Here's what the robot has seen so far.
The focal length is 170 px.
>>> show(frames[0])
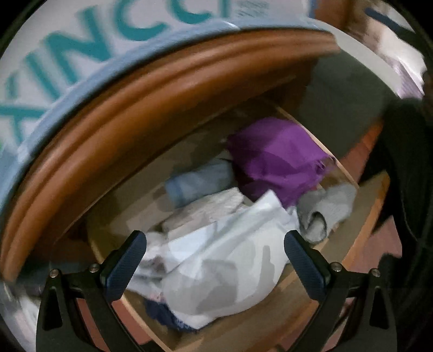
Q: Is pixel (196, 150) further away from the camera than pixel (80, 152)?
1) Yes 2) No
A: 1
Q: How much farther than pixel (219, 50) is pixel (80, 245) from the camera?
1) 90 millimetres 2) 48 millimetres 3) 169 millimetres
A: 1
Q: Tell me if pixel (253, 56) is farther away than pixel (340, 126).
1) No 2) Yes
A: 1
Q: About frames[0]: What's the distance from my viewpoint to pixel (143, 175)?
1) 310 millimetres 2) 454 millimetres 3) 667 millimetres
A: 1
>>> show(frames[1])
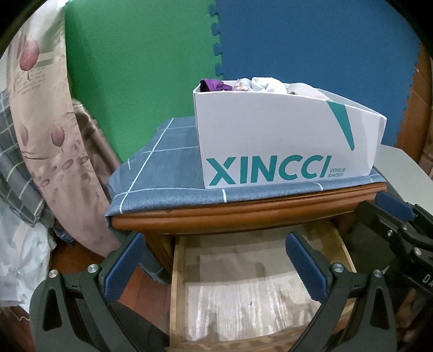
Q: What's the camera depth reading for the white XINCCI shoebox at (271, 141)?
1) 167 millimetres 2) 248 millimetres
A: 1
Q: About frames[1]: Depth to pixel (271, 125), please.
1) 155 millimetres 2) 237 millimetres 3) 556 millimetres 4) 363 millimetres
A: 1
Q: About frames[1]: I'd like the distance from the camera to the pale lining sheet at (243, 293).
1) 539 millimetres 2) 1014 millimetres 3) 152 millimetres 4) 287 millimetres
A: 4
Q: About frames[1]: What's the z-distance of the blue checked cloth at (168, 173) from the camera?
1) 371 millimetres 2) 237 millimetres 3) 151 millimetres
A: 2
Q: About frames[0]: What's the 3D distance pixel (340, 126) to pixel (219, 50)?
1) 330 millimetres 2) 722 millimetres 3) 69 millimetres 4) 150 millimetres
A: 1
